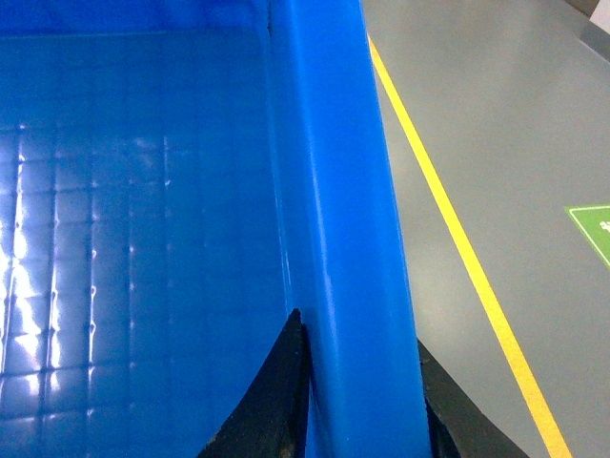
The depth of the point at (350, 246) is 6.7 centimetres.
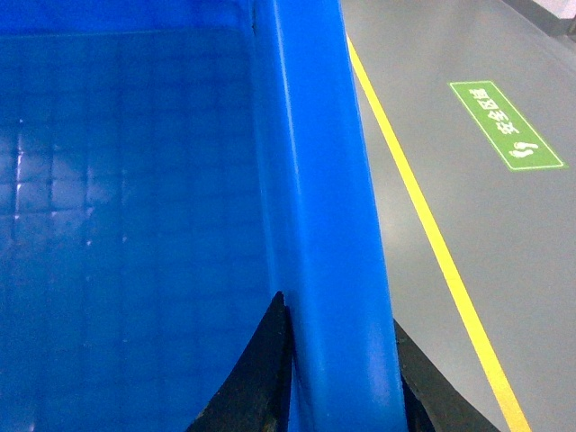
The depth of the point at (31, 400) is 19.5 centimetres.
